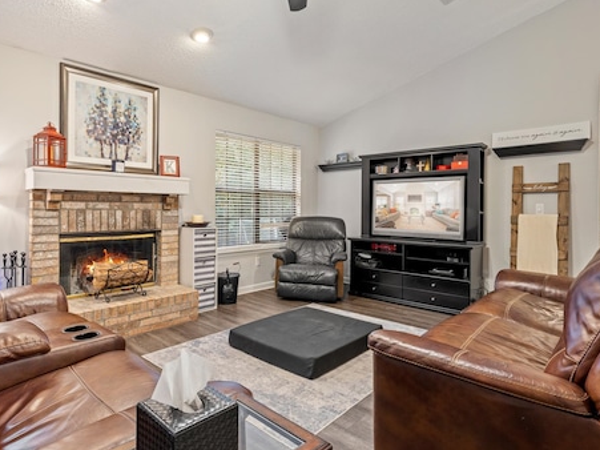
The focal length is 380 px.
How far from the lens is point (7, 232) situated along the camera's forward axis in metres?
3.18

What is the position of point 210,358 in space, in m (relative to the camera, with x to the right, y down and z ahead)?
(-0.70, 1.03, 2.91)

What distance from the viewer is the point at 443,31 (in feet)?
13.8

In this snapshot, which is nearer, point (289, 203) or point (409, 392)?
point (409, 392)

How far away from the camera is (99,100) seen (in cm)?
366

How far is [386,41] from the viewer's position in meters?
4.18

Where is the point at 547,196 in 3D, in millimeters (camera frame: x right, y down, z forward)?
(2781, -333, 4402)

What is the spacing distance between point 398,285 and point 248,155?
106 inches

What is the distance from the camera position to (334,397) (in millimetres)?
2419

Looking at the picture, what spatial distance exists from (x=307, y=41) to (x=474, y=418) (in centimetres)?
366

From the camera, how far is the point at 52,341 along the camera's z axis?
1.75 metres

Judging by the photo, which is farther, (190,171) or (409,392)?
(190,171)

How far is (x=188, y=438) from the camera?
0.80 metres

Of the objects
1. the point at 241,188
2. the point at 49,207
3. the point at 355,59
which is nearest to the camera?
the point at 49,207

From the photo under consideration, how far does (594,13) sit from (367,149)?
284cm

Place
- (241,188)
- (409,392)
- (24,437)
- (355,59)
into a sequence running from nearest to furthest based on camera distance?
(24,437) → (409,392) → (355,59) → (241,188)

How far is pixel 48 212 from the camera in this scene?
3.30 meters

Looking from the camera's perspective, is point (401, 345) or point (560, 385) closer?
point (560, 385)

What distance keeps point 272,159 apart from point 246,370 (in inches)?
141

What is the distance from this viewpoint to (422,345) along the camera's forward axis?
155cm

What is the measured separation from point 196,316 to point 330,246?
214 cm

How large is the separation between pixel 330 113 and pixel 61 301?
462cm

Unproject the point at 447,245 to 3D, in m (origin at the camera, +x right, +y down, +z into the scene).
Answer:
(1.72, 0.23, 4.54)
